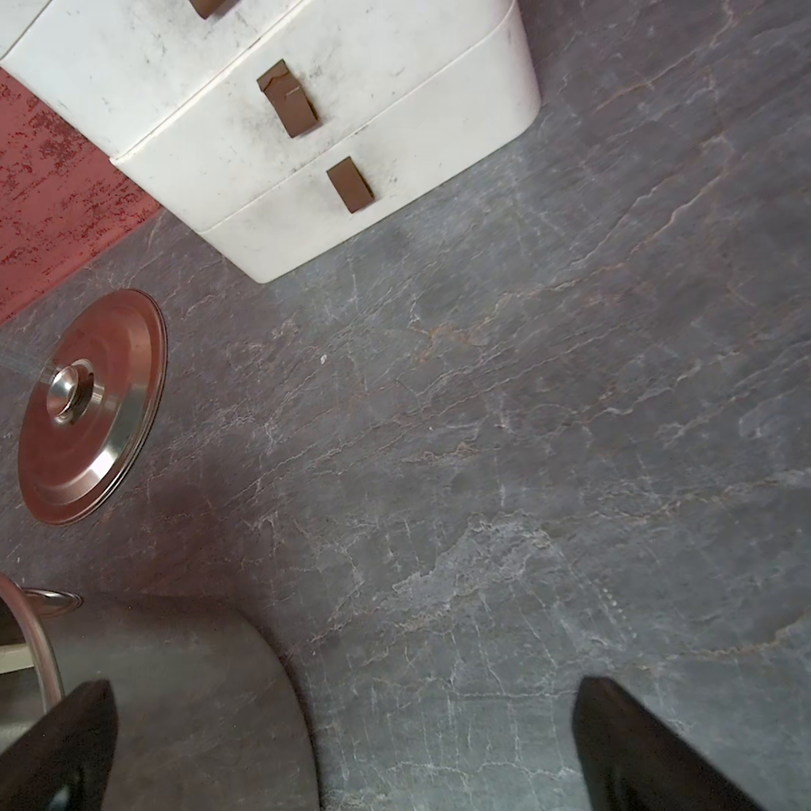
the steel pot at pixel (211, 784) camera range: 21.9cm
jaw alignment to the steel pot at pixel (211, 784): 5.7cm to the left, 14.2cm down
